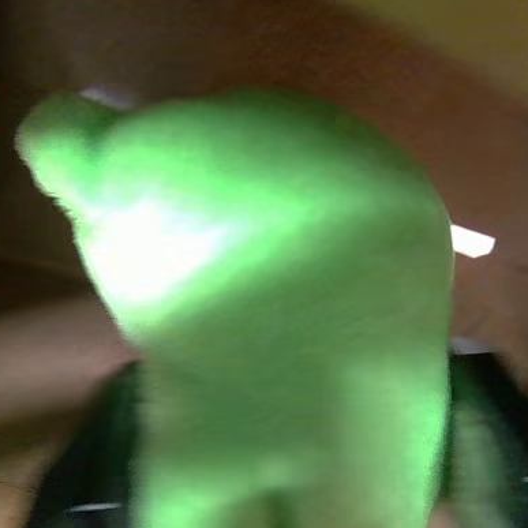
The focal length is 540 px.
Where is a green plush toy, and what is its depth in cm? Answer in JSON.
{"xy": [274, 351], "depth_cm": 7.2}
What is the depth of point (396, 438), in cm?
7.5
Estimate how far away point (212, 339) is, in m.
0.074
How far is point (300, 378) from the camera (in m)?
0.072
